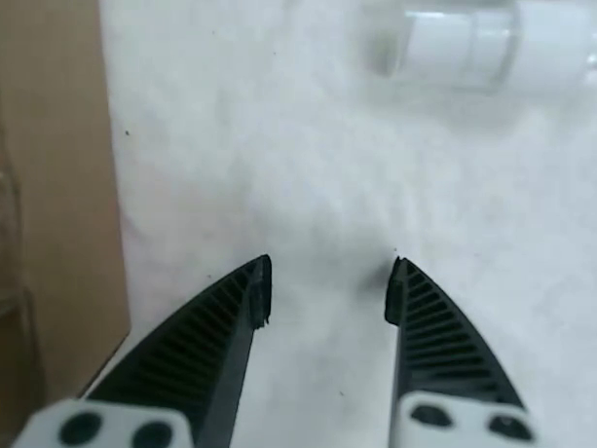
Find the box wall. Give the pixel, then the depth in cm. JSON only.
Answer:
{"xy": [42, 189], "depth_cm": 7.7}

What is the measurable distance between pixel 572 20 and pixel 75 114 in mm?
106

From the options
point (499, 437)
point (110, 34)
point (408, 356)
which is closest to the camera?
point (499, 437)

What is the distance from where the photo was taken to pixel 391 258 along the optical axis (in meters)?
0.123

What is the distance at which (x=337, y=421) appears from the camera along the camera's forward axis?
132 mm

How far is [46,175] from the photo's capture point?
7.9 cm

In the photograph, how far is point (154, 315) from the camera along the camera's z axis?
12.6 centimetres

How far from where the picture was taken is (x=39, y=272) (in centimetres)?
7.5

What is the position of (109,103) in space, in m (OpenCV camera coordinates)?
(-0.049, -0.031, 0.115)

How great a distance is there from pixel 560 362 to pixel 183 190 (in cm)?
12.0

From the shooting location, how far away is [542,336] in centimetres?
12.7

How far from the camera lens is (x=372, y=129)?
0.383 ft

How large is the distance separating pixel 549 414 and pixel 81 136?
5.87 inches

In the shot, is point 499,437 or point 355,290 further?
point 355,290

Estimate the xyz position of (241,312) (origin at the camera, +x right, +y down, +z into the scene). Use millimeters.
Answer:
(-14, 21, 103)

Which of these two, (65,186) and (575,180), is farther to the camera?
(575,180)

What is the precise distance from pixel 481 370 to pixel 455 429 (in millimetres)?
19

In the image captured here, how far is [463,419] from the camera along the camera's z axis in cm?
7.1
